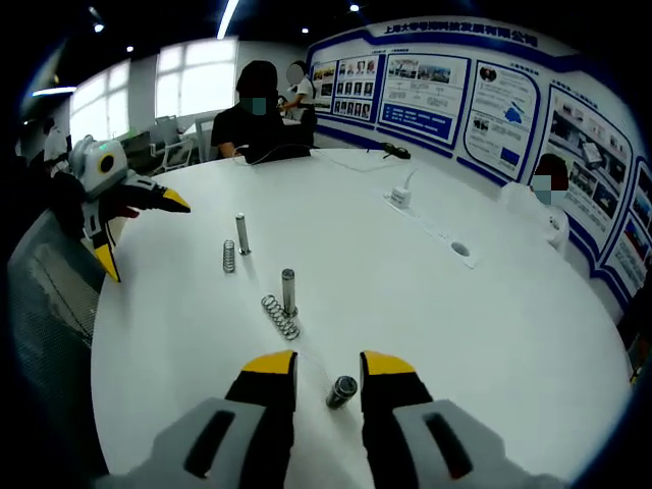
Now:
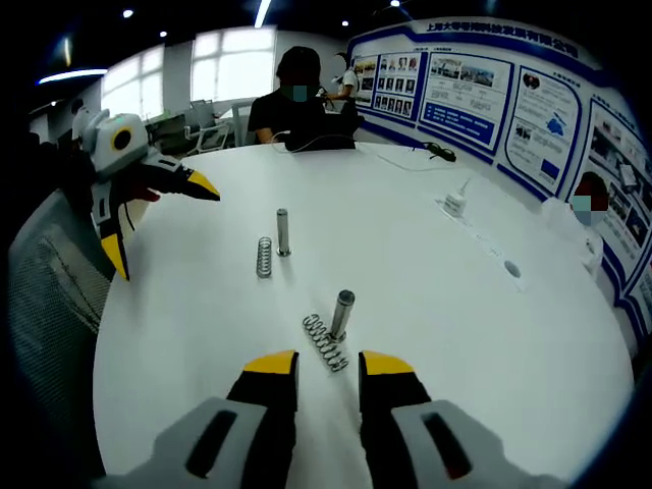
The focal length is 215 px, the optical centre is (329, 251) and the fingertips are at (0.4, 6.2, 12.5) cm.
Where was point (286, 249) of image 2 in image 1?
[247, 248]
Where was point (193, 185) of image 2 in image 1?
[167, 201]
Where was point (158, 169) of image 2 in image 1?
[137, 188]
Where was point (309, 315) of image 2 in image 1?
[265, 296]
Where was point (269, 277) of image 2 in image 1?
[233, 272]
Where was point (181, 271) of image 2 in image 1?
[163, 274]
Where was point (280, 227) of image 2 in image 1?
[240, 230]
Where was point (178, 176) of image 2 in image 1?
[155, 194]
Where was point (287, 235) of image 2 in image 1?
[246, 236]
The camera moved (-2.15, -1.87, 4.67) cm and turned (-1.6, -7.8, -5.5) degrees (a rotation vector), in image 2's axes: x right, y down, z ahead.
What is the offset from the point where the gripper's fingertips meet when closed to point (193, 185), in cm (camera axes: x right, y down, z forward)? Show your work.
In image 1: (167, 201)
Lens distortion: too large to triangulate
Depth by eye ~ 20.0 cm
Right of the camera ~ -15.5 cm
Down from the camera ~ -7.4 cm
Offset = (right, down, depth) - fingertips = (-15.5, -7.4, 20.0) - (0.4, 6.2, 12.5) = (-15.9, -13.6, 7.5) cm
Between the fingers? no
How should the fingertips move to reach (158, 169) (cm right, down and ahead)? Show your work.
In image 1: (137, 188)
Lens distortion: too large to triangulate
Depth by eye ~ 18.1 cm
Right of the camera ~ -20.3 cm
Down from the camera ~ -9.7 cm
Offset = (right, down, depth) - fingertips = (-20.3, -9.7, 18.1) - (0.4, 6.2, 12.5) = (-20.7, -15.9, 5.6) cm
Between the fingers? no
